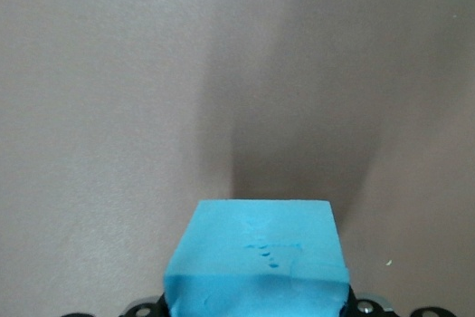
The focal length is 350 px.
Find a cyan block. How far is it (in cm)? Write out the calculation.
Position in the image: (257, 274)
Endpoints: (164, 280), (348, 280)
Apparent size = 348 - 164 = 184 px
Real size: about 6.0 cm
Depth = focal length * real size / apparent size = 350 * 6.0 / 184 = 11.4 cm
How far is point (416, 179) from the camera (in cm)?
21.6
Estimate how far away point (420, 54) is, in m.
0.198
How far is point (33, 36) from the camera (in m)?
0.169
